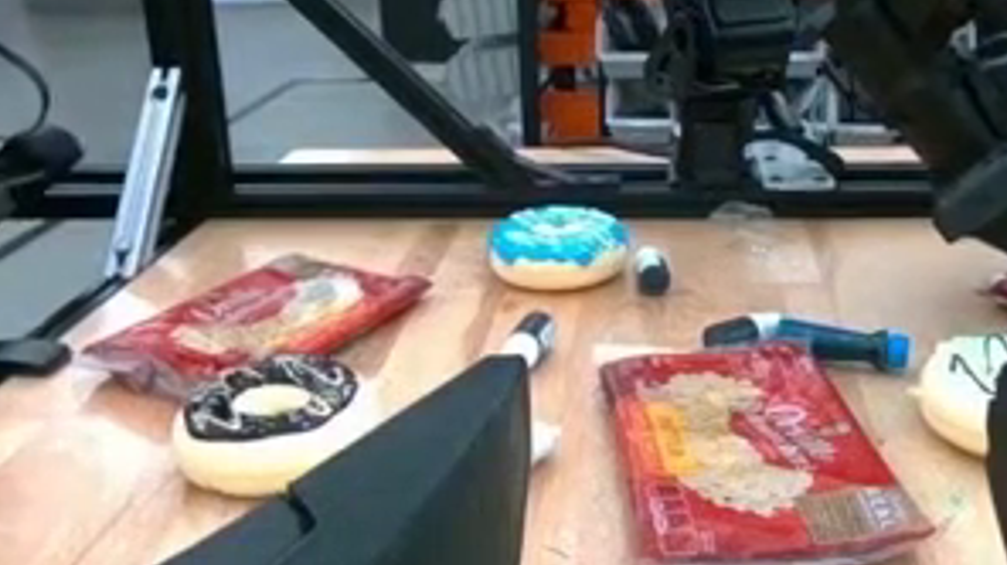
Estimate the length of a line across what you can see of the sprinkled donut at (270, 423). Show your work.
True span: about 7.7 cm
Edge pixels: (190, 477), (345, 366)
Span in the image = sqrt((345 - 190)^2 + (477 - 366)^2) = 191 px
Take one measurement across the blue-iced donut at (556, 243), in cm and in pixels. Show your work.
True span: about 7.9 cm
Edge pixels: (491, 248), (627, 248)
Span in the image = 627 - 491 = 136 px
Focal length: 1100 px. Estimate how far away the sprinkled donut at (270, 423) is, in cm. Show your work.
Distance = focal length * true span / span in the image = 1100 * 7.7 / 191 = 44.3 cm
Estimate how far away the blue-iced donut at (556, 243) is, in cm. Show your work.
Distance = focal length * true span / span in the image = 1100 * 7.9 / 136 = 63.9 cm
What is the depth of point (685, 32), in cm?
72.2
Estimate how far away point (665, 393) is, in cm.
48.1
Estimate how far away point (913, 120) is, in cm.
60.0
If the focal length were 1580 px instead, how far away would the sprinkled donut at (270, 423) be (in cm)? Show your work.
Distance = focal length * true span / span in the image = 1580 * 7.7 / 191 = 63.7 cm
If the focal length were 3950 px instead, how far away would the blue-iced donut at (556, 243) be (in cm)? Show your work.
Distance = focal length * true span / span in the image = 3950 * 7.9 / 136 = 229.4 cm
